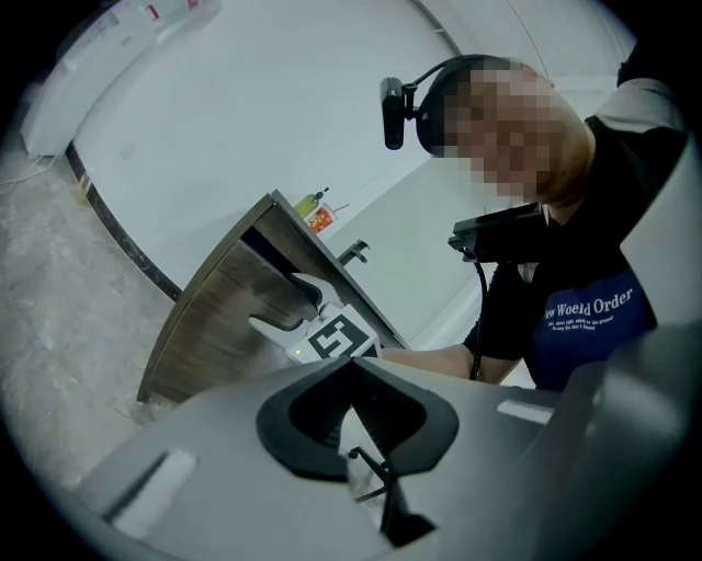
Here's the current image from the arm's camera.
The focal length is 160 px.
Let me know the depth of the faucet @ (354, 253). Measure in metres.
0.746m.
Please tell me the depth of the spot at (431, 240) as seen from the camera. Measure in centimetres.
135.0cm.
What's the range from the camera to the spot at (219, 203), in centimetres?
58.1cm.
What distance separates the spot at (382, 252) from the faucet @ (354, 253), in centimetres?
50.4cm.
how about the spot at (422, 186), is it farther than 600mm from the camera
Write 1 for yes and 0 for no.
1
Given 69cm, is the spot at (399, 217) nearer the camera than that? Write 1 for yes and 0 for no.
0
